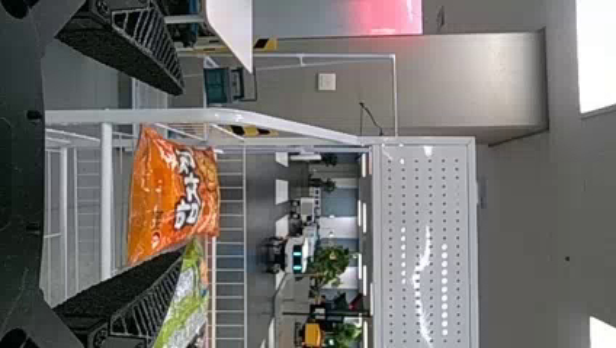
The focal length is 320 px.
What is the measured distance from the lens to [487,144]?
2.91 m

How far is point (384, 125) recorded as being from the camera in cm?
222.1

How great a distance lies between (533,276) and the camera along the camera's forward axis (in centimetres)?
230.0

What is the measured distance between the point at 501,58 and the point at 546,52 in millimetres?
301

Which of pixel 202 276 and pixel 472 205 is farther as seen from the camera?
pixel 472 205

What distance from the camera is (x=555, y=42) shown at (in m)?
2.06

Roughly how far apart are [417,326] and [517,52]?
2.27 metres

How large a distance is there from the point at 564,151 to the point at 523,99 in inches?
16.74

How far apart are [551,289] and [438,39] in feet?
6.17

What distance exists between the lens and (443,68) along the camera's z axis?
2.17 meters

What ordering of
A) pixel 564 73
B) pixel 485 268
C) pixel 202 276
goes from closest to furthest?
pixel 202 276 < pixel 564 73 < pixel 485 268

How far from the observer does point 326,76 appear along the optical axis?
2243 mm

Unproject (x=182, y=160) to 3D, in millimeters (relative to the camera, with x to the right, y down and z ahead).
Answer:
(-180, -18, 450)

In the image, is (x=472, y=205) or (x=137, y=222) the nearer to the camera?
(x=137, y=222)

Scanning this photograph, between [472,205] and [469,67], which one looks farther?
[469,67]

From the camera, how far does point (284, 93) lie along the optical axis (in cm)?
227.0

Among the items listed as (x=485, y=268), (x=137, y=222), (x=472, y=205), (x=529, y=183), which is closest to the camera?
(x=137, y=222)

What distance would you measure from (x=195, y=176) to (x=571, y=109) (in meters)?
2.34

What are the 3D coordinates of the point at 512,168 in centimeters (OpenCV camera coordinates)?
(166.5, -3.1, 254.9)

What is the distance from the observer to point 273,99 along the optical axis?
89.62 inches

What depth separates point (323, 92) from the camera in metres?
2.25

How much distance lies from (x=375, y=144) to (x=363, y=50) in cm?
183.0

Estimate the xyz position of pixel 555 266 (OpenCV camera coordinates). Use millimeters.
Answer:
(1647, 623, 2072)
